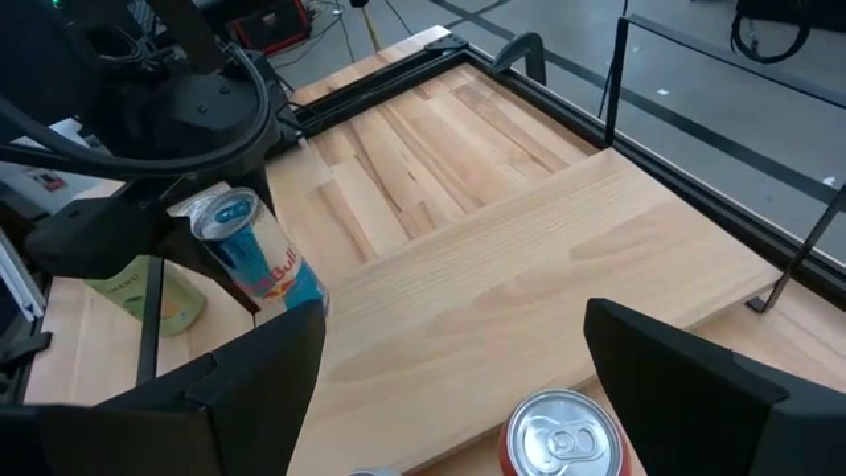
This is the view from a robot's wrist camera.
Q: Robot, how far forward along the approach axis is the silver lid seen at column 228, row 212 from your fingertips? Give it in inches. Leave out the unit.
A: 8.0
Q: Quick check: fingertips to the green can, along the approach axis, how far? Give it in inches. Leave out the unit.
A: 11.1
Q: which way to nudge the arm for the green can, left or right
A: left
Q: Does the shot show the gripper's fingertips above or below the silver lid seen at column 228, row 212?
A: below
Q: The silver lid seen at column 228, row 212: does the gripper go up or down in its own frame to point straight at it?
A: down
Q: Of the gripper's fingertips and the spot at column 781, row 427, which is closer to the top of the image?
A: the gripper's fingertips
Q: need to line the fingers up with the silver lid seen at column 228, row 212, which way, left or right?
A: left
